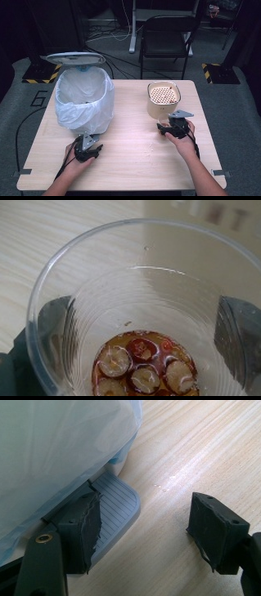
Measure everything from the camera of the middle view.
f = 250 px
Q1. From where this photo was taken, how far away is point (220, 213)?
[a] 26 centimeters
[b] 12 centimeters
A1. [b]

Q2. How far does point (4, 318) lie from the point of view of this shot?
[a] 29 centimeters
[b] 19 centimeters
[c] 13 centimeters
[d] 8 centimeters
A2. [b]

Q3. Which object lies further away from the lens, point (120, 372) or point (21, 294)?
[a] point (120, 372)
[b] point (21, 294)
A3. [b]

